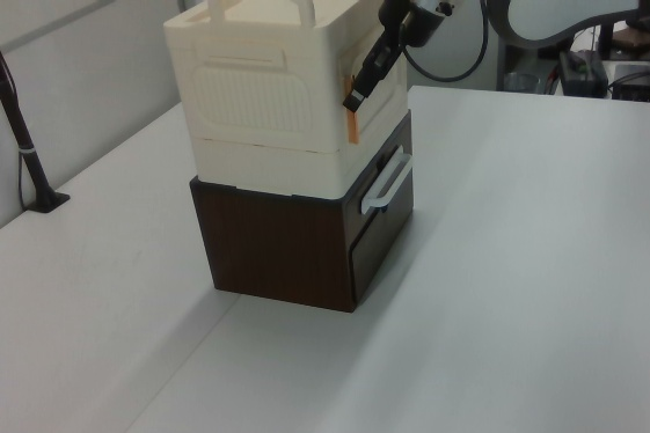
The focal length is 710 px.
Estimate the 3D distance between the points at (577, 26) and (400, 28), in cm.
22.0
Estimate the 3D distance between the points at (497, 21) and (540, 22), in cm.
4.8
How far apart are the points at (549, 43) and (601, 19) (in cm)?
5.8
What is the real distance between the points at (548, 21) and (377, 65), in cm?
22.5
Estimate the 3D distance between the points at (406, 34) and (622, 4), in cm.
25.8
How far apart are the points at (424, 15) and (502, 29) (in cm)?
12.7
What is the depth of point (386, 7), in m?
0.87
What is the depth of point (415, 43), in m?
0.89
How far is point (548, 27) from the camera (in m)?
0.75
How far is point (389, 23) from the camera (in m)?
0.87
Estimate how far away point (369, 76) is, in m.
0.90
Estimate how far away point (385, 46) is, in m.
0.89
